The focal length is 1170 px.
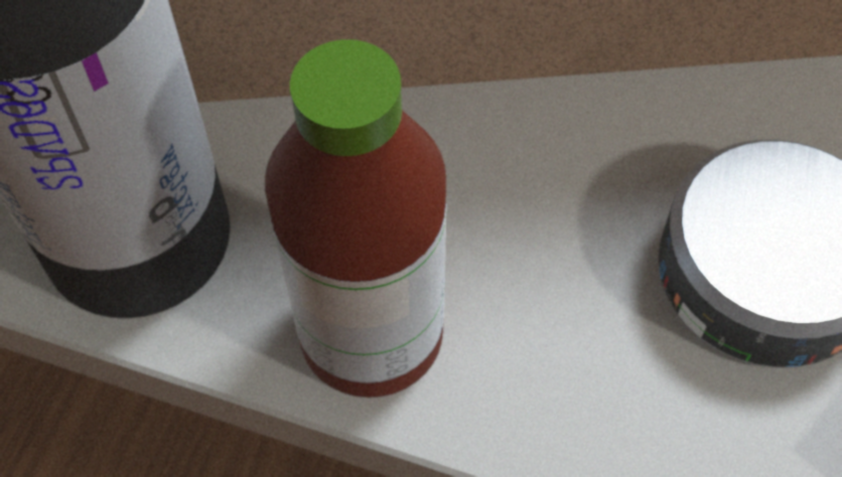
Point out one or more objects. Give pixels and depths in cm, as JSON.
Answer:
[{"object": "can", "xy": [759, 252], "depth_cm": 42.5}]

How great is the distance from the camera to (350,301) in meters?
0.367

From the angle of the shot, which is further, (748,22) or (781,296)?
(748,22)

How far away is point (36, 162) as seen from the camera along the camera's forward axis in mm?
358

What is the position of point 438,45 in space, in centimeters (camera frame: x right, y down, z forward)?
(0.7, -8.0, 48.4)

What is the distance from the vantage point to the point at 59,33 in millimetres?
314

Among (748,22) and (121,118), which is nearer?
(121,118)

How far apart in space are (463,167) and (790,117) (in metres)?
0.142

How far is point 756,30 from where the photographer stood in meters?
0.494

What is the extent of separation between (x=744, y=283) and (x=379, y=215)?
15.4 centimetres

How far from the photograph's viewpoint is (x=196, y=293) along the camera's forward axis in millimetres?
458

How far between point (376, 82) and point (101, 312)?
0.189 meters

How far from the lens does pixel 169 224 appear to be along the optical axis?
41.2cm

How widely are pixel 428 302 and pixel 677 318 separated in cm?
11.4

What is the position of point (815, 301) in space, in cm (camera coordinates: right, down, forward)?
(14.0, 2.2, 41.5)

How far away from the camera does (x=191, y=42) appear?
47.0 cm

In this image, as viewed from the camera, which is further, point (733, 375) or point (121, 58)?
point (733, 375)

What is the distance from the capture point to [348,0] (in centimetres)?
45.6
